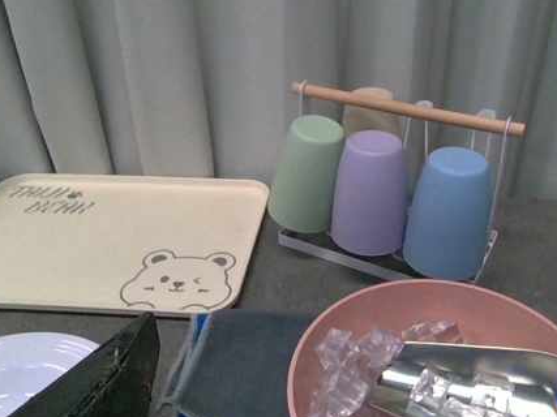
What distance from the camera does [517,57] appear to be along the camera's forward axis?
609 millimetres

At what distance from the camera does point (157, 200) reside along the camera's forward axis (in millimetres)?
727

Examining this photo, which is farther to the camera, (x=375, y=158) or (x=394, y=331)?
(x=375, y=158)

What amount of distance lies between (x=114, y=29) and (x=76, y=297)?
13.06 inches

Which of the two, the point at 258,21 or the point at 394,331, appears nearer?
the point at 394,331

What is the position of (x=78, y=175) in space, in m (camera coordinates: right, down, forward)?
(-0.285, -0.048, 0.769)

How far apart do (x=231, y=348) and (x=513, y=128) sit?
32.2 cm

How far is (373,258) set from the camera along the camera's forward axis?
566 mm

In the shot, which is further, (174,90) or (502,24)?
(174,90)

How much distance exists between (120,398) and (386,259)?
492 millimetres

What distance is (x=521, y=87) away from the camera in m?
0.646

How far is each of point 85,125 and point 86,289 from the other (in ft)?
0.849

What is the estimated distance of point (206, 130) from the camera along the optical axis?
2.355 feet

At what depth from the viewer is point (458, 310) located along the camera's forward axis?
0.393 m

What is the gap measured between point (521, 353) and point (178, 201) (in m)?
0.506

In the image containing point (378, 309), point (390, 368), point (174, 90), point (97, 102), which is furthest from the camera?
point (97, 102)

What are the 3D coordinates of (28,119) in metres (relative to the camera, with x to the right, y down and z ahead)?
(-0.341, -0.122, 0.735)

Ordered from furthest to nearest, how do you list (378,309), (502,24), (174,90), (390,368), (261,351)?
1. (174,90)
2. (502,24)
3. (261,351)
4. (378,309)
5. (390,368)

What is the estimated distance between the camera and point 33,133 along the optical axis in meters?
0.747

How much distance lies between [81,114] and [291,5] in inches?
12.48

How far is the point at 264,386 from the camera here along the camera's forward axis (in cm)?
42.5

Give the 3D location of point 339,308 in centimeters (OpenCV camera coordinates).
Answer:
(4.5, 7.3, 37.5)

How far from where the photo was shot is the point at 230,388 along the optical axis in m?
0.425
